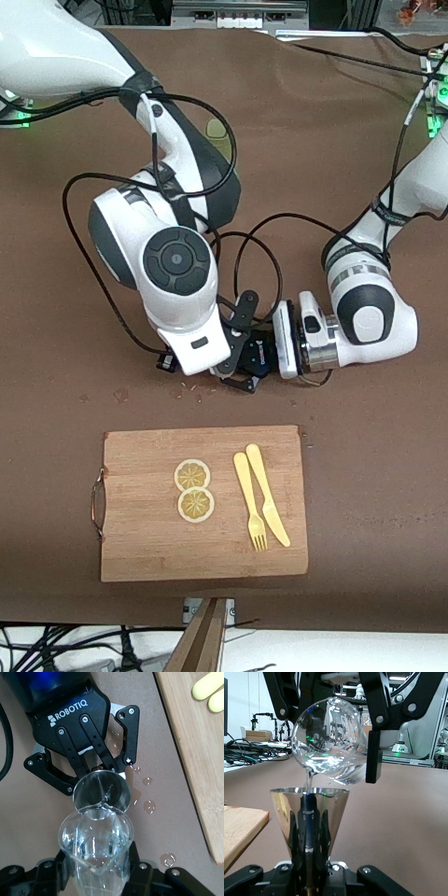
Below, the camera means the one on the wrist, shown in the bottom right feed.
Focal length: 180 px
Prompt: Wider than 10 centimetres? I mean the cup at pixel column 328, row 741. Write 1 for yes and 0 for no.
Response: 0

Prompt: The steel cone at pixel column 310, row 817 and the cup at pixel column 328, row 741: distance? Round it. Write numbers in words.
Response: eight centimetres

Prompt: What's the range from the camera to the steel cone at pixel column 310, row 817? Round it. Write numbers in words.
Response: nine centimetres

